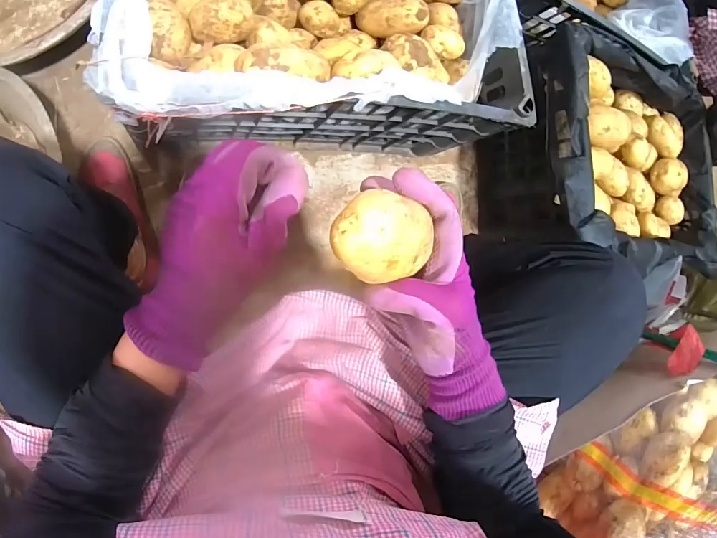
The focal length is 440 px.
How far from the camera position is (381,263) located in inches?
10.77

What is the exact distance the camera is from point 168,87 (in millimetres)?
351

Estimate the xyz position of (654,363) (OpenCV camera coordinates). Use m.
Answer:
(0.413, 0.122, 0.494)

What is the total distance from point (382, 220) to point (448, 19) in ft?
1.517

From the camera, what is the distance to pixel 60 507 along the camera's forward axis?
0.221 metres

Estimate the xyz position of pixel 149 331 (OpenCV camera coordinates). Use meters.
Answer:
(-0.125, 0.039, 0.244)

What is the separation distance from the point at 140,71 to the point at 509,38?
1.447 feet

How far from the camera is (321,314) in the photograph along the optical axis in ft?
1.437

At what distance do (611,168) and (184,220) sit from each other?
0.688 metres

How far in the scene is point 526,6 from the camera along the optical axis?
0.596m

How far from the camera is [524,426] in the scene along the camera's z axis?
38.6 centimetres

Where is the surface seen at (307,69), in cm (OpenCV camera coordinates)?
(-4.7, -21.4, 44.1)

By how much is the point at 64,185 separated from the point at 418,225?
25.1cm

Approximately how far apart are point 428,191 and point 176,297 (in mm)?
174

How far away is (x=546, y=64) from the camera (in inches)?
22.46

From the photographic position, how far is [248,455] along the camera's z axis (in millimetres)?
324

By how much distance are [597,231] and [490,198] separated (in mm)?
284

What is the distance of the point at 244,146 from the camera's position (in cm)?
25.0
